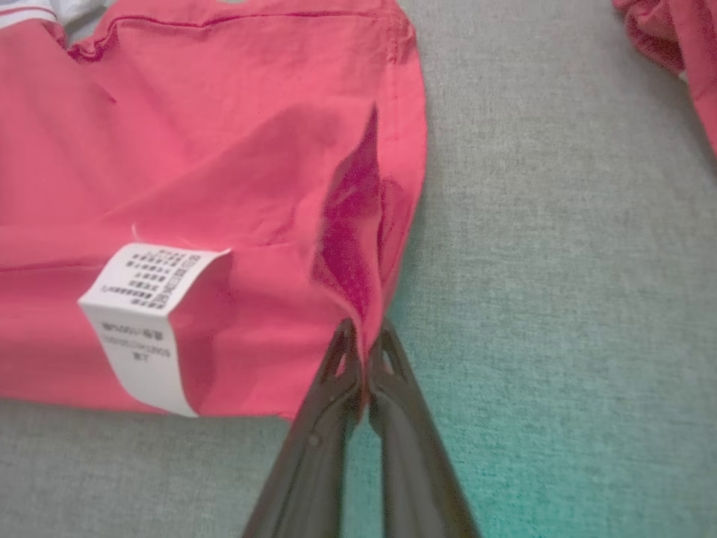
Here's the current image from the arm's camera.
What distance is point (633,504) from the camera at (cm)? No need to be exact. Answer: Roughly 10 centimeters.
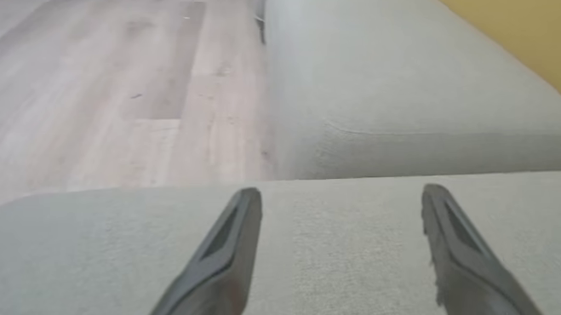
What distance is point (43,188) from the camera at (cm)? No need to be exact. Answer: Roughly 102 centimeters.
